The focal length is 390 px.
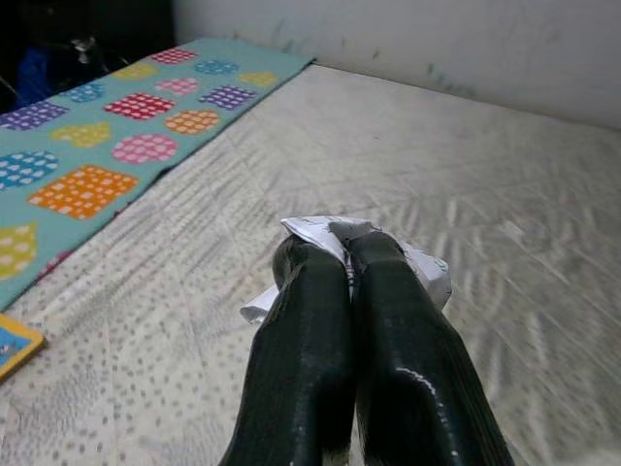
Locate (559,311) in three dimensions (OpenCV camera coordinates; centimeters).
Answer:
(37.5, 11.9, 59.2)

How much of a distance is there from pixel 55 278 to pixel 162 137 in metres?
0.426

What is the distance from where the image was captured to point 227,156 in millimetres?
849

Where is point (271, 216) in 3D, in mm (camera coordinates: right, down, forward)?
(-67, -27, 706)

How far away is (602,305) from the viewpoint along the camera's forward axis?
611 millimetres

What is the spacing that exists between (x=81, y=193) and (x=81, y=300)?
258mm

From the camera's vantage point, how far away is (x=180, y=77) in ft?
3.779

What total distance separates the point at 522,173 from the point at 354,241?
94.9cm

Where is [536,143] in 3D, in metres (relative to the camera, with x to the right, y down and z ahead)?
(0.592, -0.229, 1.028)

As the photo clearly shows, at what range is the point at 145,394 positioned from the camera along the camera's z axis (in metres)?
0.444

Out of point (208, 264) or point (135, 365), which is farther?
point (208, 264)

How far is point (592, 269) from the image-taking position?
0.673 metres

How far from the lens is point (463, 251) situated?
0.675 m

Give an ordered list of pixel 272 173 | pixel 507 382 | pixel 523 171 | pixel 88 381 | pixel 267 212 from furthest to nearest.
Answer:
pixel 523 171 > pixel 272 173 > pixel 267 212 > pixel 507 382 > pixel 88 381

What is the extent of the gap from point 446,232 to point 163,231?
490mm

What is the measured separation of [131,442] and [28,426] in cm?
10.8

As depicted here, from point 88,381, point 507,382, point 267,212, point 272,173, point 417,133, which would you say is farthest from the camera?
point 417,133

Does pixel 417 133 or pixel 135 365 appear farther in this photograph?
pixel 417 133

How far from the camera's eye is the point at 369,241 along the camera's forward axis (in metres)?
0.090

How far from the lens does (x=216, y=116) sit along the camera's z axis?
98.0 cm

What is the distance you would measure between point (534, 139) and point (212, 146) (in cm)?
83.3

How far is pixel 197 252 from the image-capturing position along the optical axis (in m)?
0.620

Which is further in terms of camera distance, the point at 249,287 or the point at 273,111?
the point at 273,111
